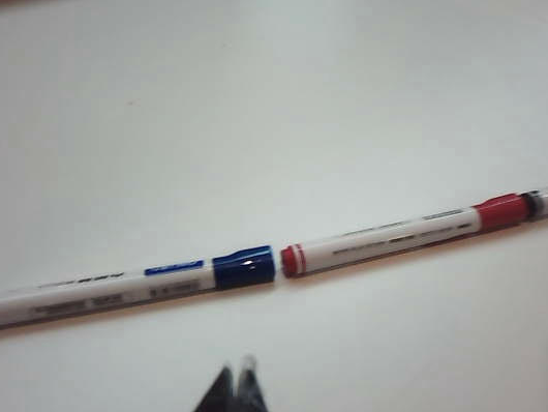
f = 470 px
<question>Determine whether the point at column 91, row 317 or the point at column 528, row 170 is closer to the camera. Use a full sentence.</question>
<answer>Comparing how far the point at column 91, row 317 and the point at column 528, row 170 are from the camera, the nearer is the point at column 91, row 317.</answer>
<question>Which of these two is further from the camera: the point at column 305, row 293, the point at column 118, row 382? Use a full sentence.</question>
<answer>Of the point at column 305, row 293 and the point at column 118, row 382, the camera is farther from the point at column 305, row 293.</answer>
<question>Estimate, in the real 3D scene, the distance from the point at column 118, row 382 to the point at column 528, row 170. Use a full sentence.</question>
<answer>The direct distance between the point at column 118, row 382 and the point at column 528, row 170 works out to 274 mm.</answer>
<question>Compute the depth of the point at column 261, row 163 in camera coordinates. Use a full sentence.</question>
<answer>Seen from the camera, the point at column 261, row 163 lies at a depth of 312 mm.</answer>
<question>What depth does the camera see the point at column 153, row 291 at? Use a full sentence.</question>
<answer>The picture puts the point at column 153, row 291 at a depth of 229 mm.</answer>
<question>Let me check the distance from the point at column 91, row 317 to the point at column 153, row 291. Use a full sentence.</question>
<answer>The 3D distance between the point at column 91, row 317 and the point at column 153, row 291 comes to 31 mm.</answer>
